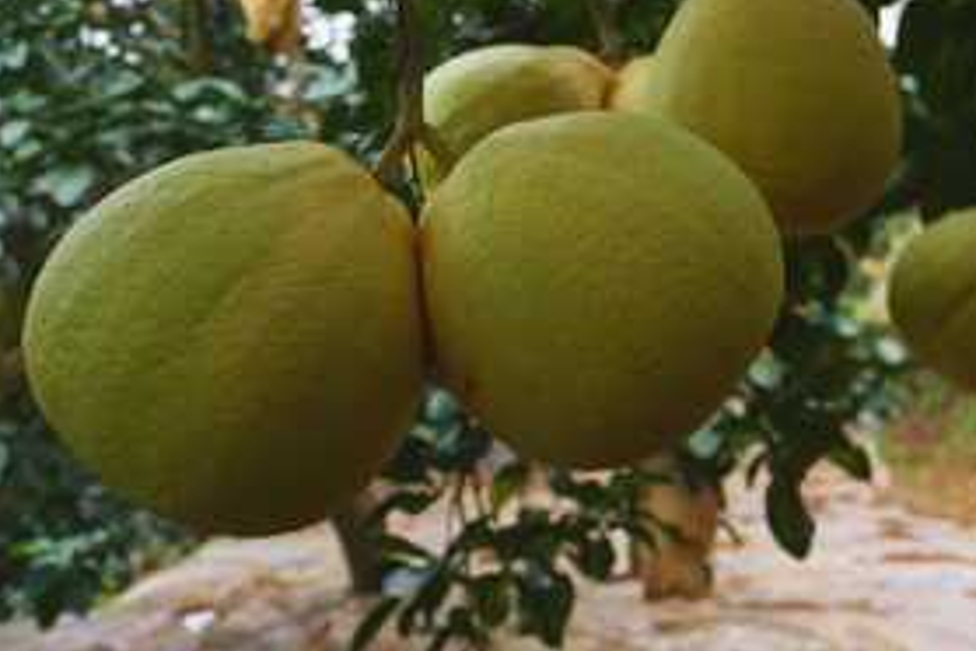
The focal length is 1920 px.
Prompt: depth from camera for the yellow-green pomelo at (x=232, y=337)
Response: About 756 millimetres.

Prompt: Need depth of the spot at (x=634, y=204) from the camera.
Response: About 775 millimetres.

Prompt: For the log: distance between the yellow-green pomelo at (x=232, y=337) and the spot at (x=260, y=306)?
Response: About 16 millimetres.

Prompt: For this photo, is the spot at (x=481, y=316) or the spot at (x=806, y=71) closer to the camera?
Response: The spot at (x=481, y=316).

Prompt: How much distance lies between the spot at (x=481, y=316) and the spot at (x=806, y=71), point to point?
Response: About 229 millimetres.

